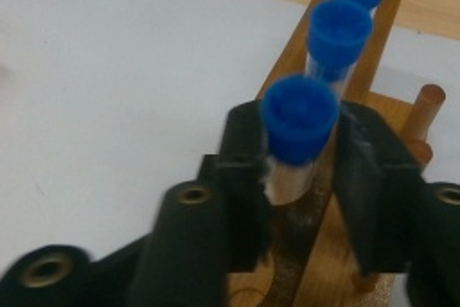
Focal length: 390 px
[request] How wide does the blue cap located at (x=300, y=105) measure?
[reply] 1.4 centimeters
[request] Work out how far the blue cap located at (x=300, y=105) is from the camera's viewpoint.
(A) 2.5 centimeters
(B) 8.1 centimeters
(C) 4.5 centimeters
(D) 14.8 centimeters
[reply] (B)
